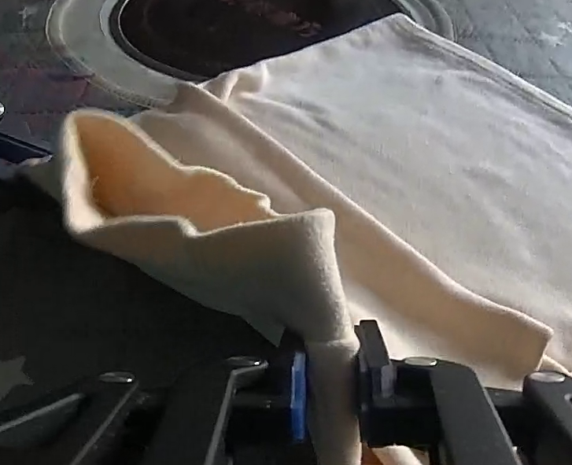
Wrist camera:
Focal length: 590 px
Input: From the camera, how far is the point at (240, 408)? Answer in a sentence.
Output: The point at (240, 408) sits about 0.095 meters away.
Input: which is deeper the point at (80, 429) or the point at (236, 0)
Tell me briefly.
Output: the point at (236, 0)
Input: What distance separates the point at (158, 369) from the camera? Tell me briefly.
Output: Roughly 0.210 meters from the viewpoint.
